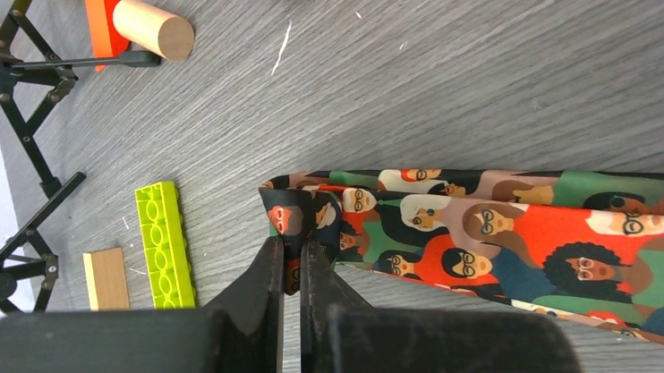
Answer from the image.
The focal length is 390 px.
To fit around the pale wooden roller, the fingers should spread 2.2 centimeters.
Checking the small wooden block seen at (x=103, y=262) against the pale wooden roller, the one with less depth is the pale wooden roller.
